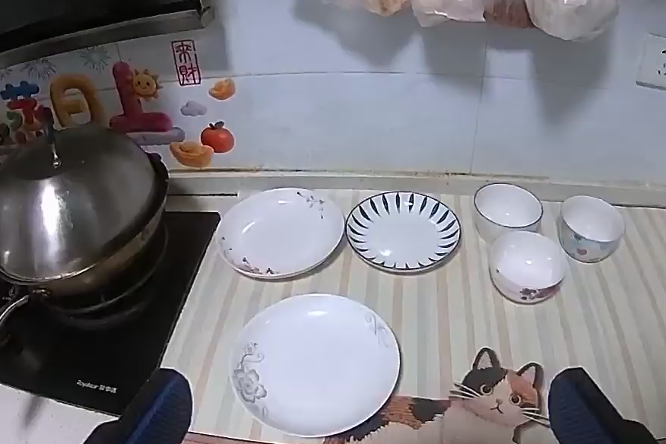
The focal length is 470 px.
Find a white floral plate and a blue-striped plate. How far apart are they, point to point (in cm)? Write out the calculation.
White floral plate: at (283, 230), depth ≈ 77.0 cm
Blue-striped plate: at (403, 230), depth ≈ 75.7 cm
Offset in the image plane ≈ 19.9 cm
Depth offset = 77.0 - 75.7 = 1.3 cm
Straight-line distance = √(offset in the image plane² + depth offset²) = √(19.9² + 1.3²) = 19.9 cm
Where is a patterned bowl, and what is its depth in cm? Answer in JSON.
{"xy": [591, 226], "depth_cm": 71.0}
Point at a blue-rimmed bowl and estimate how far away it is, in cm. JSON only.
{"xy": [507, 210], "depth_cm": 72.8}
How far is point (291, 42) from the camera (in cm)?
65.9
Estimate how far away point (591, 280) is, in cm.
66.8
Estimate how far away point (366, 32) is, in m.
0.642
